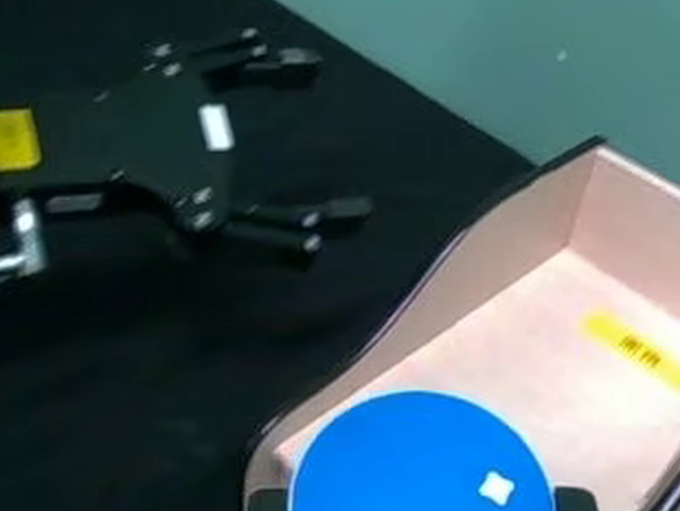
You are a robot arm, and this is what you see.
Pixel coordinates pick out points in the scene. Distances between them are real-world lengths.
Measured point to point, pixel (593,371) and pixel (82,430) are 0.222 m apart.
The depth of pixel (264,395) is 0.412 m.
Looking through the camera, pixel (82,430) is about 0.388 m away.
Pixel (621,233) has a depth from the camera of 0.359 m.
